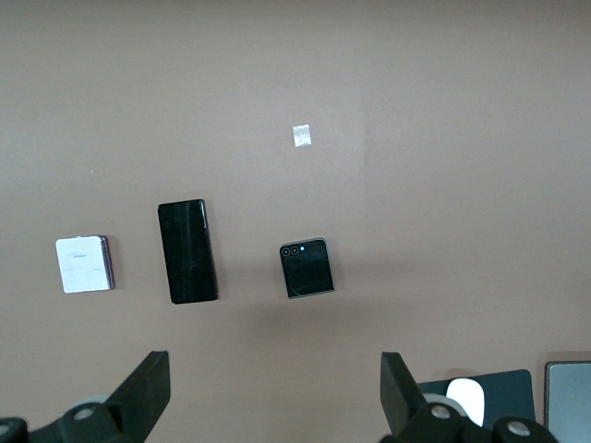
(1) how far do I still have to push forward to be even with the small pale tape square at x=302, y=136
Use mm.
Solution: The small pale tape square at x=302, y=136: 384 mm.
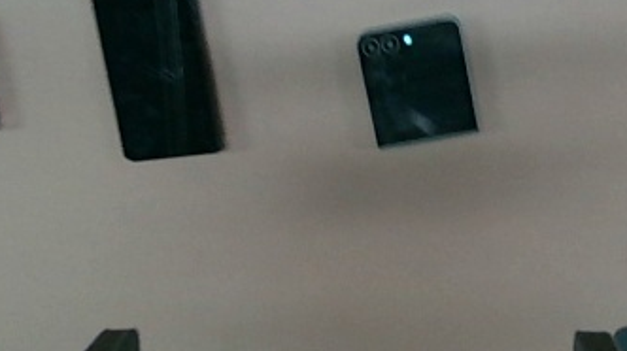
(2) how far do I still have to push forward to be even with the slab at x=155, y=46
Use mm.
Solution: The slab at x=155, y=46: 346 mm.
